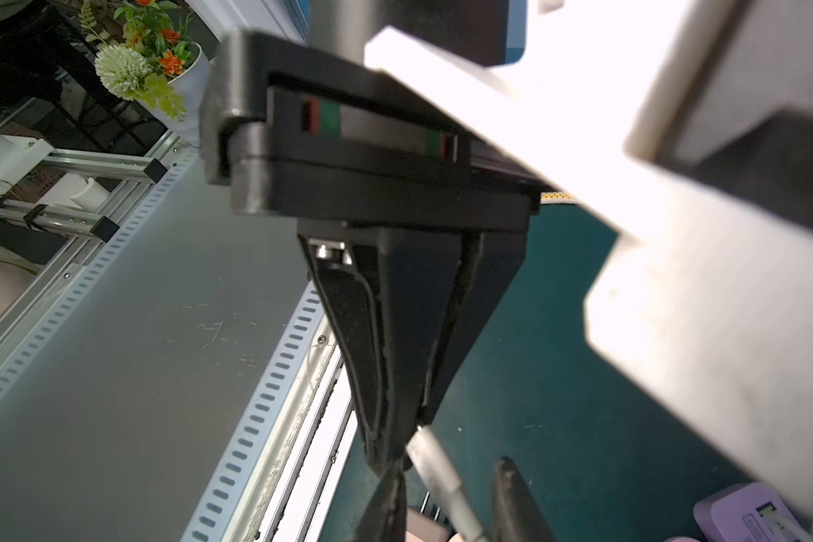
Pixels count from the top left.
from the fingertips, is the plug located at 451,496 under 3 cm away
Yes

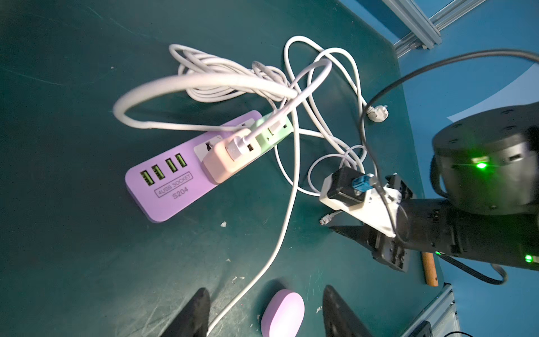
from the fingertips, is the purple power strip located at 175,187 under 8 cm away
No

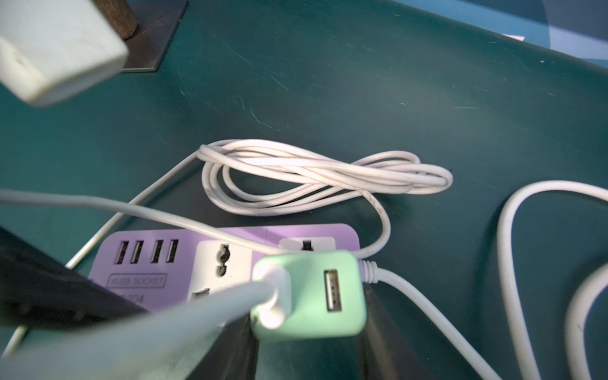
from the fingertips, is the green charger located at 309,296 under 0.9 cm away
No

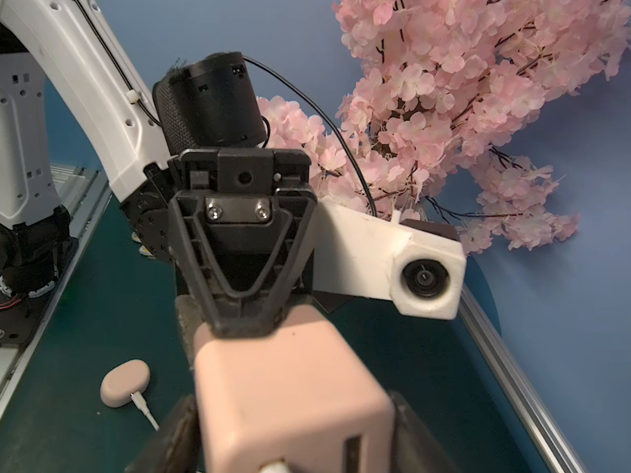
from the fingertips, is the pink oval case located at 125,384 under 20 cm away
No

